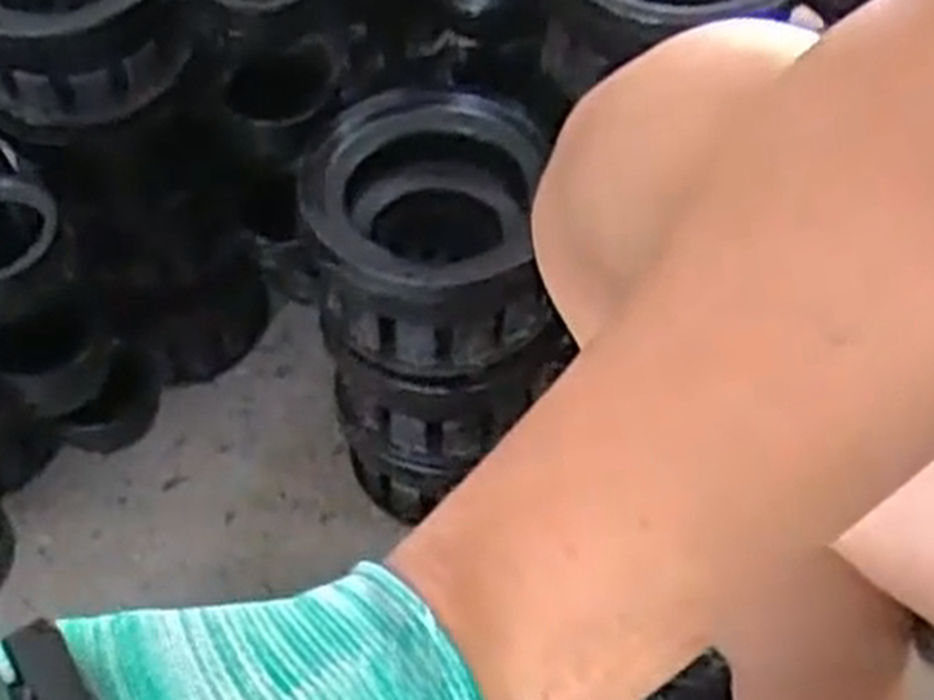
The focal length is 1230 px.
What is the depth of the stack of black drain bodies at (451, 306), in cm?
74.2
